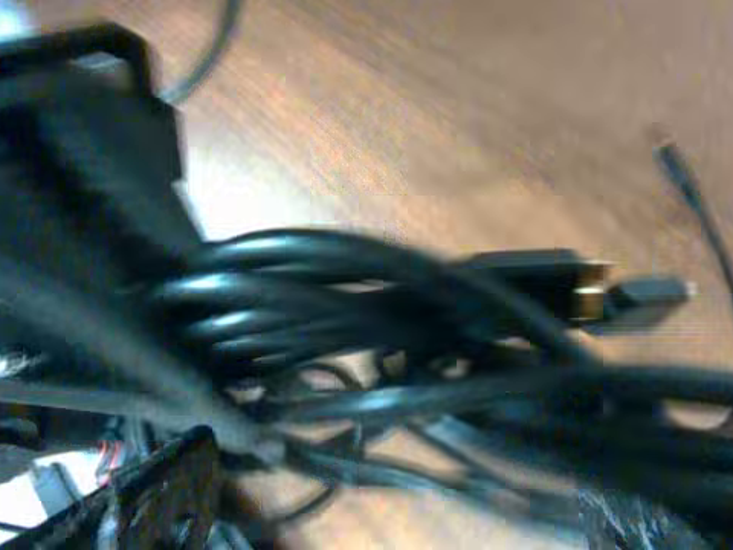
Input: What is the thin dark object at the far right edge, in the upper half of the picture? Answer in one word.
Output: Cable
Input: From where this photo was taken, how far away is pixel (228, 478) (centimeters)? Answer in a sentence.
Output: The scene depth at pixel (228, 478) is 39.4 cm.
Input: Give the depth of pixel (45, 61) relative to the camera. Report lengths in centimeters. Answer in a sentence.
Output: The scene depth at pixel (45, 61) is 12.4 cm.
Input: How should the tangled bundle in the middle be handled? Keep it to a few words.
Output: Gently, without yanking or sharp bends
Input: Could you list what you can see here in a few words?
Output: Black cables, connectors, a wooden surface
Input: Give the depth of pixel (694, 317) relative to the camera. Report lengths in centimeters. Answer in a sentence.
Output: From where the picture was taken, pixel (694, 317) is about 27.9 cm away.
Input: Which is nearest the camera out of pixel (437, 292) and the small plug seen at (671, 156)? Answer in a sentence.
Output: In the depth comparison of pixel (437, 292) and the small plug seen at (671, 156), the closer one is pixel (437, 292).
